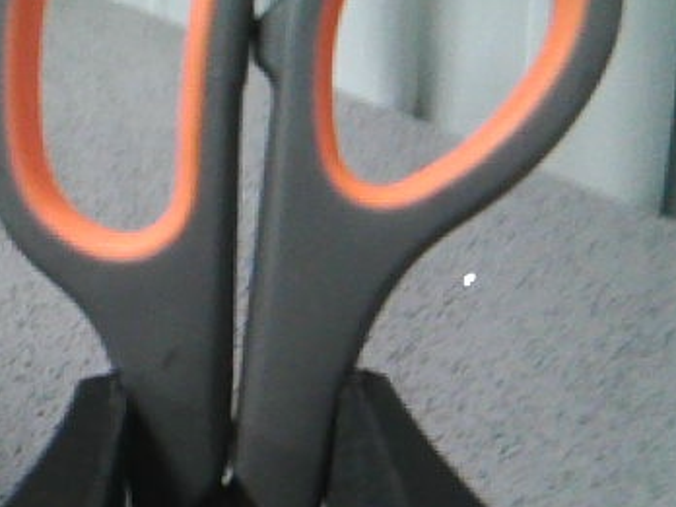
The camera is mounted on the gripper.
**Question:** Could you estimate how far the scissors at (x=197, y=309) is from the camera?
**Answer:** 0.101 meters

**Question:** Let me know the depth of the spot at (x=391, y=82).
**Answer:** 0.576 meters

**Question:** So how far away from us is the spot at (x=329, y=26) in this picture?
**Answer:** 0.099 meters

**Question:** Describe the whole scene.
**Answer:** A pair of scissors with dark gray handles and orange-lined finger loops fills much of the view, with its loops pointing up. Dark gripper fingers are visible at the bottom, on either side of the scissors. Behind them is a speckled gray surface that meets a pale, panel-like backdrop.

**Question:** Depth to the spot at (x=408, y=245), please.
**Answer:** 0.103 meters

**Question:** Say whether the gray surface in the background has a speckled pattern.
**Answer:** Yes, it is speckled.

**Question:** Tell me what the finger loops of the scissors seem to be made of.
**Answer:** Plastic, possibly with rubbery inner linings

